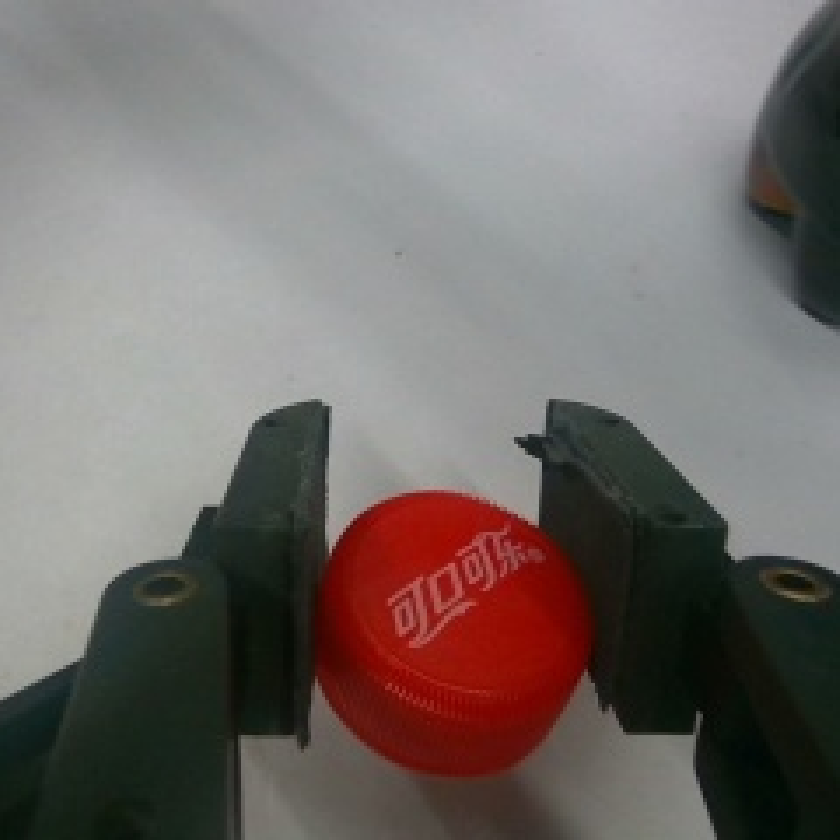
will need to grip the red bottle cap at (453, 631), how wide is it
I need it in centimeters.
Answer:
about 3cm
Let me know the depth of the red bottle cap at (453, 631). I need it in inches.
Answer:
about 3in
